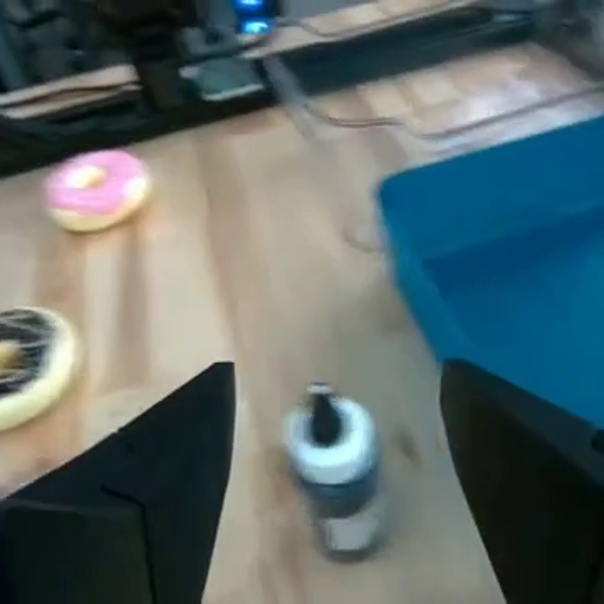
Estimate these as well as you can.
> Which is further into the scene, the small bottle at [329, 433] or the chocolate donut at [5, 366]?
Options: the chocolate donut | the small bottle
the chocolate donut
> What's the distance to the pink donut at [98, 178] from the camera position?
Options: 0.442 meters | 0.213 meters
0.442 meters
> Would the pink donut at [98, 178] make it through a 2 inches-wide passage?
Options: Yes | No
No
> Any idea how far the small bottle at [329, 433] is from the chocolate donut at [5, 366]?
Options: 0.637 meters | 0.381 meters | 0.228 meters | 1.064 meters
0.228 meters
